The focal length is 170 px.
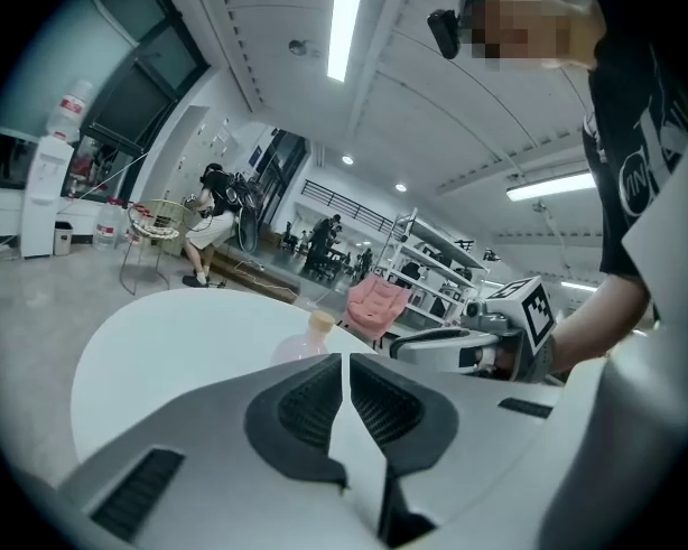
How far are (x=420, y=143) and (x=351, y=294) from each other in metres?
2.421

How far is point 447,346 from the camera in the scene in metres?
0.141

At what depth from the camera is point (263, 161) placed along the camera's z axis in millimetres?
3942

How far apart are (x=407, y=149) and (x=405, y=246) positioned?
5.350ft

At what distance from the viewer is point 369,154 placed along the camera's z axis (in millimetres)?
2795

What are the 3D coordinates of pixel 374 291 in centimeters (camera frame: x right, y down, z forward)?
(42.5, 23.3, 230.0)

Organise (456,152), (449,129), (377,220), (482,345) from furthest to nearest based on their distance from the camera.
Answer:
(377,220) → (456,152) → (449,129) → (482,345)

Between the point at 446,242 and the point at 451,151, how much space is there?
1.414m

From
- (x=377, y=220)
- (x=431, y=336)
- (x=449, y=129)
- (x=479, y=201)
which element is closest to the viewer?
(x=431, y=336)

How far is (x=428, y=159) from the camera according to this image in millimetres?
2250

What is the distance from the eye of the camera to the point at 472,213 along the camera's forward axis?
117.16 inches

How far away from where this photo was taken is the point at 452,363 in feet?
0.451

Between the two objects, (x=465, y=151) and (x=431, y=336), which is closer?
(x=431, y=336)

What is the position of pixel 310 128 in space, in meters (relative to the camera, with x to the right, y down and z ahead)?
(-0.608, -2.686, 2.472)

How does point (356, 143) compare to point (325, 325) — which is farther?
point (356, 143)

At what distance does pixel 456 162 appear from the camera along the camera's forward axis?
1998 millimetres

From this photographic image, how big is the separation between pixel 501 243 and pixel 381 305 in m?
3.579

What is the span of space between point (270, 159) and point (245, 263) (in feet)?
12.326

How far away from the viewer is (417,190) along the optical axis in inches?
130.45

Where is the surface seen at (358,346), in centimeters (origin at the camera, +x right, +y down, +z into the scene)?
(3.7, 19.0, 42.8)

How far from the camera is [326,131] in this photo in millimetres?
2499

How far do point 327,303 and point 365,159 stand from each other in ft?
9.529

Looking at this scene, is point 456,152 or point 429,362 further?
point 456,152
